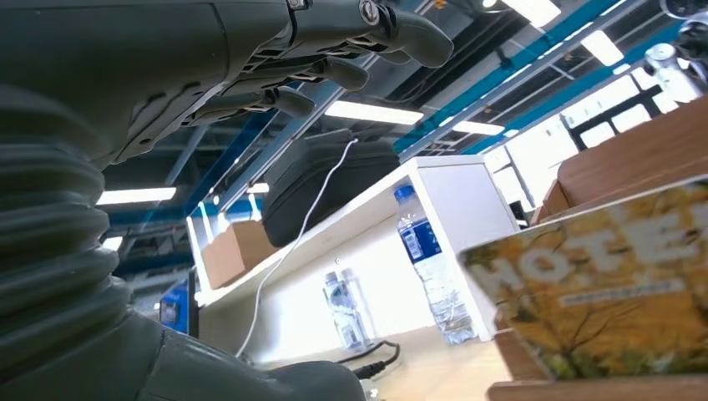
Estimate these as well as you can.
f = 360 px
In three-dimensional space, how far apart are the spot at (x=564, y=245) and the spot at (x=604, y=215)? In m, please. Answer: 0.009 metres
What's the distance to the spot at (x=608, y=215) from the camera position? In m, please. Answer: 0.063 metres
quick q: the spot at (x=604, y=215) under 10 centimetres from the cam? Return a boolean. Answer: true
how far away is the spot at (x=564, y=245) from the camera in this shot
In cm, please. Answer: 7.0 centimetres
